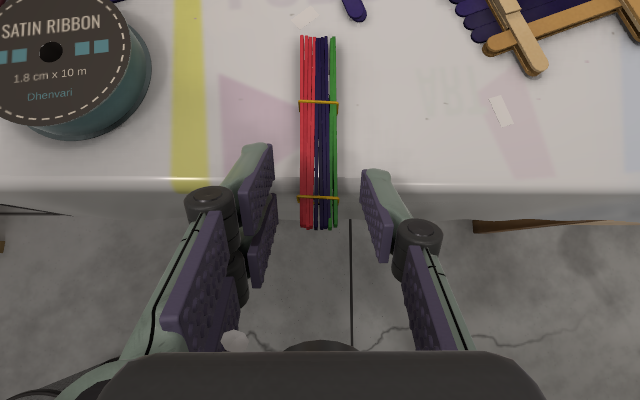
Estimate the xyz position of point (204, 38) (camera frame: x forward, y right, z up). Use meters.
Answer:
(0.183, -0.071, 0.100)

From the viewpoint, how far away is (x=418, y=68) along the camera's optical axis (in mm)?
181

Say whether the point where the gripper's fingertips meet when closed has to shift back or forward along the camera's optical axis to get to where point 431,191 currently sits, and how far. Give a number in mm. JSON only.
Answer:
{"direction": "forward", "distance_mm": 39}

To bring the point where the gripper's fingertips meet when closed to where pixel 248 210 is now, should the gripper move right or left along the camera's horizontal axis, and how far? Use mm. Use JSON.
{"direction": "left", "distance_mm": 23}

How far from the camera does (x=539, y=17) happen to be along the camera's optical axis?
18.5cm

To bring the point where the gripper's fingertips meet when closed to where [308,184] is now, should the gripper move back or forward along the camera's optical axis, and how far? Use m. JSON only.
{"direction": "forward", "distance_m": 0.025}

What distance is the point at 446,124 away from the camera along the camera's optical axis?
0.573 ft

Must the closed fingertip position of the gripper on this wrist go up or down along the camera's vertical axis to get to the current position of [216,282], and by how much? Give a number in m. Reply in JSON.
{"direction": "down", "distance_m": 0.020}

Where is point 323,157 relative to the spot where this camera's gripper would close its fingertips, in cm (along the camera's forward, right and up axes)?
(2.7, 0.3, 2.5)

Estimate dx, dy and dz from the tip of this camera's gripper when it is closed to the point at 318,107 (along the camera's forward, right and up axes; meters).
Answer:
(0.032, 0.000, 0.053)

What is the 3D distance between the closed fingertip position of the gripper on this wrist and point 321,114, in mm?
58

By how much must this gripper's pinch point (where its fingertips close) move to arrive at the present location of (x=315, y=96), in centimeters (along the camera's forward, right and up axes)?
(3.3, -0.2, 6.0)

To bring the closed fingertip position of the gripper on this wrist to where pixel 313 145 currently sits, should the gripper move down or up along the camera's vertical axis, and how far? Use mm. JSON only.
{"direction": "up", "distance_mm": 31}

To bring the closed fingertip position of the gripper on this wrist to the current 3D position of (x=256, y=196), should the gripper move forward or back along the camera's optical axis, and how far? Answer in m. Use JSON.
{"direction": "back", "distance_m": 0.028}

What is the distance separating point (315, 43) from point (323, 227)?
10.6 centimetres

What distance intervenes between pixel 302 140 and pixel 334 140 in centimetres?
1.7

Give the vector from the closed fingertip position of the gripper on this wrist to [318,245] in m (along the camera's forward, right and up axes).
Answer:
(0.760, -0.004, -0.135)

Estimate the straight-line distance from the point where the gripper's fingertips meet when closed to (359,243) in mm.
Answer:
783

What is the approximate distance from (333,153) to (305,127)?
0.84 inches

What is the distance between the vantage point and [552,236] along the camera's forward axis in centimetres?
90.4
